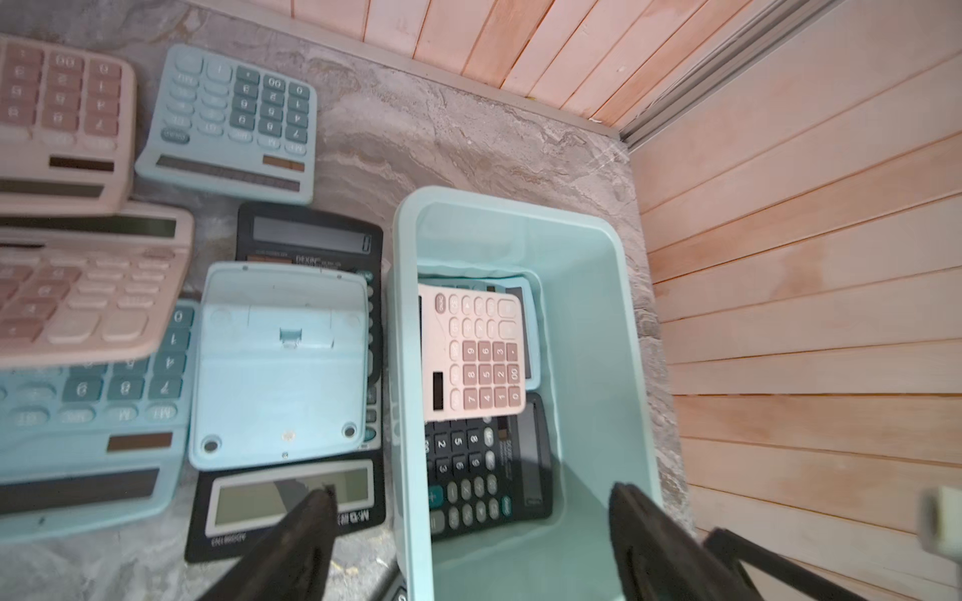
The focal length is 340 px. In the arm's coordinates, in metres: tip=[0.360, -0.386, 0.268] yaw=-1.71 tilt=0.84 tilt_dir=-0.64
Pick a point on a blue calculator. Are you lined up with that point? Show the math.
Blue calculator: at (95, 422)
Spot straight below the gripper: (354, 433)
Offset right in the picture ≈ -0.162 m
Offset up in the picture ≈ 0.013 m
Picture right, in the arm's axes = (cos(yaw), sin(yaw)) = (cos(-1.71), sin(-1.71)) = (-0.139, -0.990)
Picture up, in the arm's axes = (-sin(yaw), cos(yaw)) = (0.990, -0.139)
Move = offset right × picture right + offset up × picture up = -0.162 × (-0.139, -0.990) + 0.013 × (0.990, -0.139) = (0.035, 0.159) m
Target = tip + move = (0.360, -0.386) + (0.035, 0.159) = (0.395, -0.227) m
Distance to move = √(0.035² + 0.159²) = 0.163 m
Lined up (within 0.02 m)? 0.163 ≥ 0.02, so no
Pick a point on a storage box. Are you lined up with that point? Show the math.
Storage box: at (462, 234)
Spot straight below the gripper: (354, 433)
Offset right in the picture ≈ 0.066 m
Offset up in the picture ≈ 0.150 m
Picture right, in the arm's axes = (cos(yaw), sin(yaw)) = (cos(-1.71), sin(-1.71)) = (-0.139, -0.990)
Picture up, in the arm's axes = (-sin(yaw), cos(yaw)) = (0.990, -0.139)
Move = offset right × picture right + offset up × picture up = 0.066 × (-0.139, -0.990) + 0.150 × (0.990, -0.139) = (0.139, -0.086) m
Target = tip + move = (0.360, -0.386) + (0.139, -0.086) = (0.499, -0.472) m
Distance to move = √(0.139² + (-0.086)²) = 0.163 m
Lined up (within 0.02 m)? 0.163 ≥ 0.02, so no
